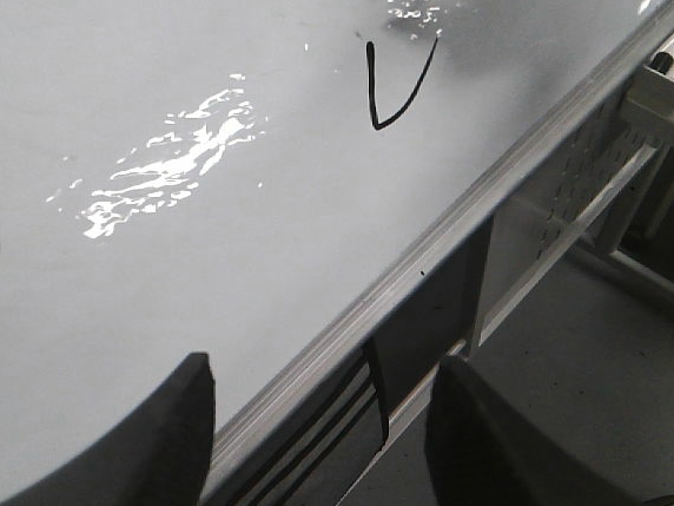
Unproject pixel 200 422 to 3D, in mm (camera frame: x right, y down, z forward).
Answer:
(-23, 29, 101)

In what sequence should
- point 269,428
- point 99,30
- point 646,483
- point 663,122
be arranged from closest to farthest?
point 99,30, point 269,428, point 663,122, point 646,483

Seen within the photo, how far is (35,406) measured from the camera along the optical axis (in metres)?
0.228

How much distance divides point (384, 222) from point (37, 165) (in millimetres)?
160

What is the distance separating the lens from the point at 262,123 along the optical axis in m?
0.261

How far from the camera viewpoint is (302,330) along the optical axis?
11.05 inches

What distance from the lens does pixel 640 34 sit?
0.372 meters

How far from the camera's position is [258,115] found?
0.852 feet

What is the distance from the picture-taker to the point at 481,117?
1.051ft

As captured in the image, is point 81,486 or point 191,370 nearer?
point 81,486

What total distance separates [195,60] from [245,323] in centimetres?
11.8

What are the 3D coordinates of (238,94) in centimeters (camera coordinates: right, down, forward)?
(-4.4, -7.0, 25.4)

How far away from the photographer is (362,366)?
43.3 centimetres

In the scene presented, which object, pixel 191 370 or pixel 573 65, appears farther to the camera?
pixel 573 65

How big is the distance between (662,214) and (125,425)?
1248mm

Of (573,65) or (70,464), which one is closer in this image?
(70,464)

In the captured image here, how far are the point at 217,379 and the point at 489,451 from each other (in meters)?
0.197

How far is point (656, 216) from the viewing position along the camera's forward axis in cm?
114.3

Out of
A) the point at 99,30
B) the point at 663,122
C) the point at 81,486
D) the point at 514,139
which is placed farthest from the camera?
the point at 663,122

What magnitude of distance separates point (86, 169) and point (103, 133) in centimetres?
1.6

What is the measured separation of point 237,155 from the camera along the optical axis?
10.12 inches

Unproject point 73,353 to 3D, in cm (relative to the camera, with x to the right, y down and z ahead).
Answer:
(-10.5, 4.0, 23.3)

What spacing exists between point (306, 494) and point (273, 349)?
10.76 inches
